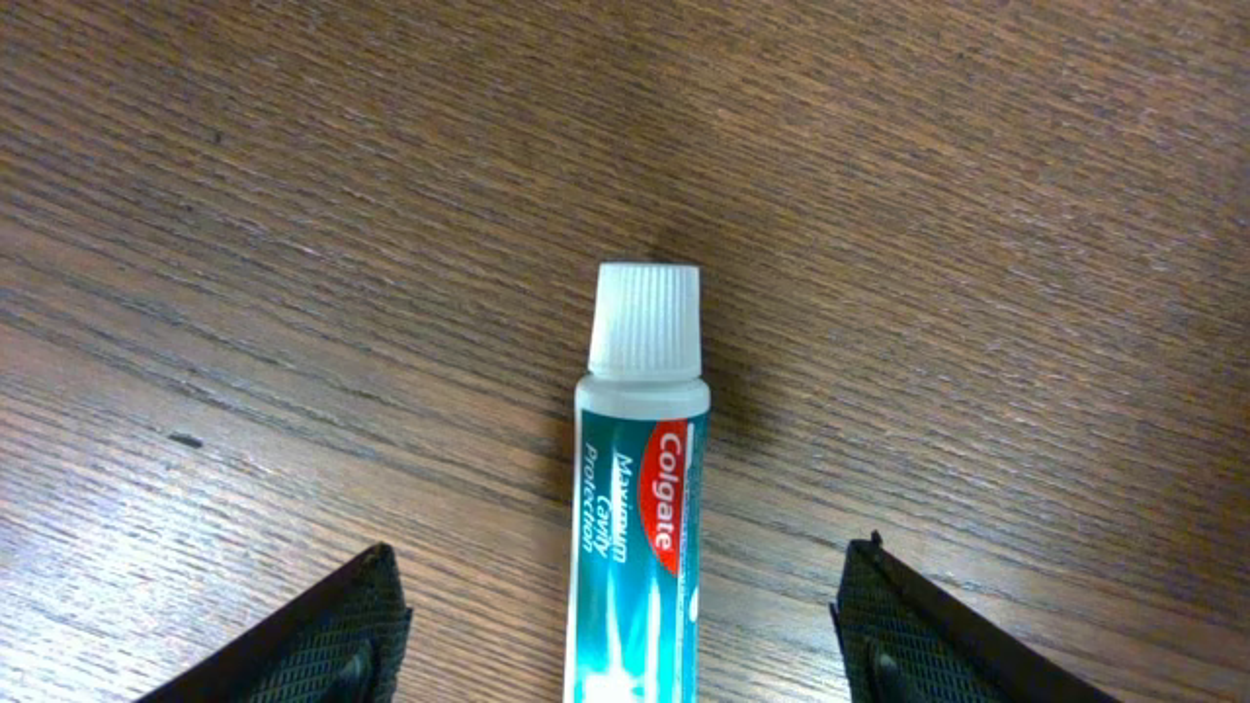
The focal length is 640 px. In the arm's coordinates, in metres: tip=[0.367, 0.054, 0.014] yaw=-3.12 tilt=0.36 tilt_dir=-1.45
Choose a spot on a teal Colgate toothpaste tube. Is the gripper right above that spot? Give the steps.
Teal Colgate toothpaste tube: at (639, 403)
Going straight down, the gripper lands at: (621, 565)
Error right in the picture: about 0.003 m
Error up in the picture: about 0.025 m
Picture right, in the arm's axes = (cos(yaw), sin(yaw)) = (cos(-3.12), sin(-3.12)) = (-1.000, -0.022)
Picture up, in the arm's axes = (-sin(yaw), cos(yaw)) = (0.022, -1.000)
Move = error right * picture right + error up * picture up = 0.003 * (-1.000, -0.022) + 0.025 * (0.022, -1.000) = (-0.002, -0.025) m
Target = tip + move = (0.367, 0.054) + (-0.002, -0.025) = (0.365, 0.029) m
Length of the move = sqrt((-0.002)^2 + (-0.025)^2) = 0.025 m
Lined up (within 0.02 m)? 0.025 >= 0.02, so no
